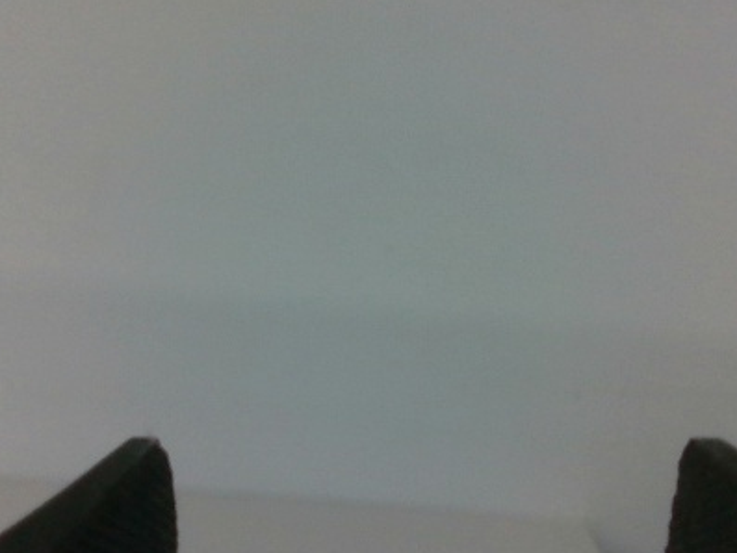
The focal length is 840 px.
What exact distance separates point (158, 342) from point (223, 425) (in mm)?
86

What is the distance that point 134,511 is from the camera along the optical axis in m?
0.102

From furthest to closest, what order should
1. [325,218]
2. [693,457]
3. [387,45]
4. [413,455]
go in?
1. [413,455]
2. [325,218]
3. [387,45]
4. [693,457]

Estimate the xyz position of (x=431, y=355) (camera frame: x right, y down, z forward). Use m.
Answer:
(0.050, 0.063, 0.669)

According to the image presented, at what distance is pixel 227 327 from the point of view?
2.192 ft

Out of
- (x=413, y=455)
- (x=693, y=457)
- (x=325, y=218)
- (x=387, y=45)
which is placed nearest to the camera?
(x=693, y=457)

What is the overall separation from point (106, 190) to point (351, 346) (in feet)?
0.727

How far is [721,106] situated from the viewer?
0.601 m

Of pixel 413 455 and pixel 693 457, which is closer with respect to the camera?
pixel 693 457

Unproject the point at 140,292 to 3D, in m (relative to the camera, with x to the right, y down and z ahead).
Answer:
(-0.178, 0.012, 0.662)

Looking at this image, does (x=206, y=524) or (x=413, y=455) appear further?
(x=413, y=455)

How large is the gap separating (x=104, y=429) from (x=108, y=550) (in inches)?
24.80

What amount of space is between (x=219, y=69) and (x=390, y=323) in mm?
231

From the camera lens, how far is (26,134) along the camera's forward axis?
62.4 centimetres

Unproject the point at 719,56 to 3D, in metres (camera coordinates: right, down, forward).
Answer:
(0.248, -0.156, 0.590)

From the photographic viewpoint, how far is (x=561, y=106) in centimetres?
60.3

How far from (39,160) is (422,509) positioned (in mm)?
407

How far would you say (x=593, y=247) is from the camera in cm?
63.9

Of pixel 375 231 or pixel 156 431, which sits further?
pixel 156 431

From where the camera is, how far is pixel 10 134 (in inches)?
24.56

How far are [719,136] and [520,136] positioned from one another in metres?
0.144

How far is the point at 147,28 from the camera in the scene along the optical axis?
59.3 cm

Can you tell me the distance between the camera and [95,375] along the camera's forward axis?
0.681 metres
